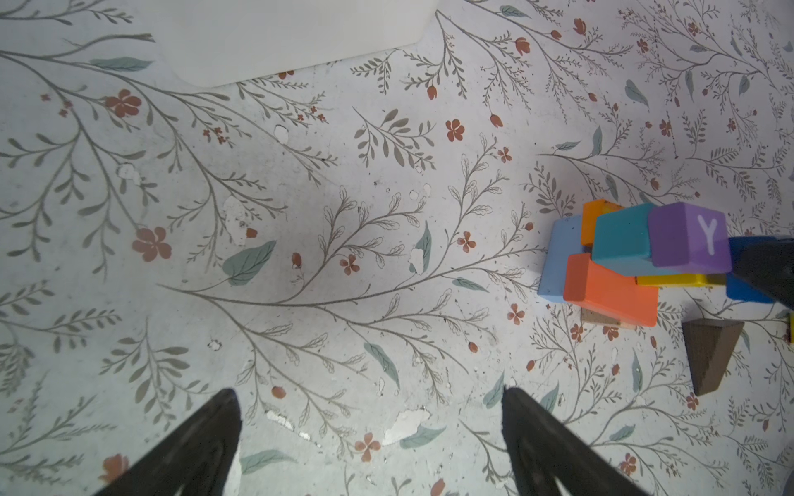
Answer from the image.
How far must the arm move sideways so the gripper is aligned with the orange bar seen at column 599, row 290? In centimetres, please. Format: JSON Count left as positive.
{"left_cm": -14.1}
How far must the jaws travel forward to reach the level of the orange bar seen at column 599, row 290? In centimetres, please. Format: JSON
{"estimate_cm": 7.8}
